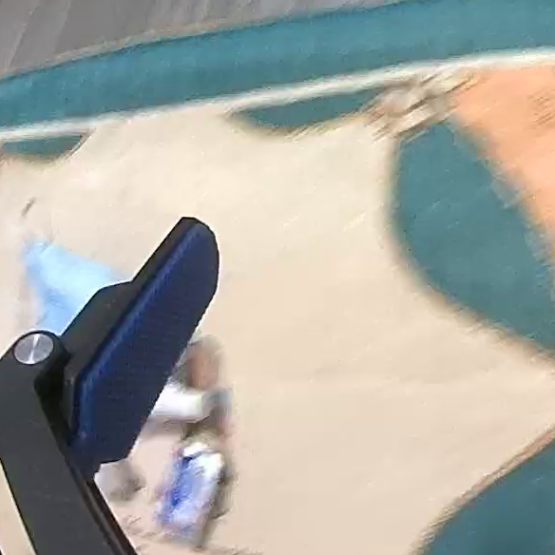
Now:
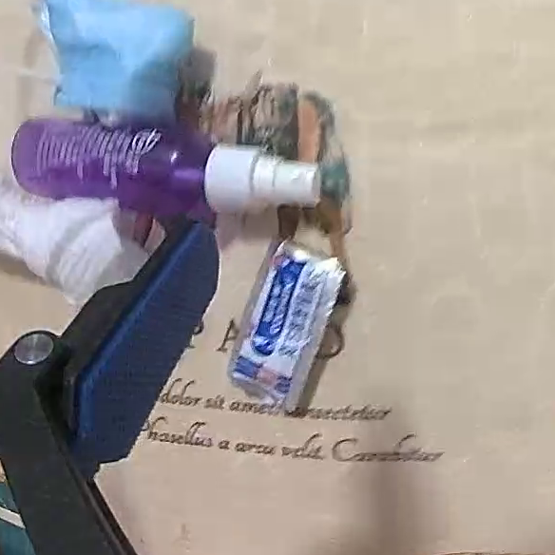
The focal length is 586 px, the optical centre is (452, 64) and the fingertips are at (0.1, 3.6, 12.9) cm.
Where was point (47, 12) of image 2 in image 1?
[31, 260]
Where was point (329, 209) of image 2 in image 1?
[216, 421]
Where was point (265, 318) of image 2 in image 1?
[177, 486]
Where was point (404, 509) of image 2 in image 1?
out of view
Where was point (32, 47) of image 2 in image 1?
[22, 283]
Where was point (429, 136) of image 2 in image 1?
[282, 377]
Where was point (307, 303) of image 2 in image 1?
[202, 480]
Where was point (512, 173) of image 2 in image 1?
[338, 408]
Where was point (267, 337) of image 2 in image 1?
[178, 498]
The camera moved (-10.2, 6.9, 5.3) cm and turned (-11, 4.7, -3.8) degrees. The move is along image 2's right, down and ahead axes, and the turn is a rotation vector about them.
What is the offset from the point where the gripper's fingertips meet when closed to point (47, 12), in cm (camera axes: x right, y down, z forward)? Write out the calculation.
Same point in image 1: (31, 260)
Lens distortion: too large to triangulate
Estimated depth: about 19.9 cm
Right of the camera: about -16.7 cm
Down from the camera: about -2.1 cm
Offset = (right, down, depth) - fingertips = (-16.7, -2.1, 19.9) - (0.1, 3.6, 12.9) = (-16.8, -5.7, 7.0) cm
Would the fingertips close on that exact spot? no
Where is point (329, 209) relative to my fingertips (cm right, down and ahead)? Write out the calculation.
Same point in image 1: (216, 421)
Lens distortion: too large to triangulate
Estimated depth: about 19.6 cm
Right of the camera: about -4.3 cm
Down from the camera: about 5.0 cm
Offset = (right, down, depth) - fingertips = (-4.3, 5.0, 19.6) - (0.1, 3.6, 12.9) = (-4.4, 1.4, 6.7) cm
Would the fingertips close on that exact spot? no
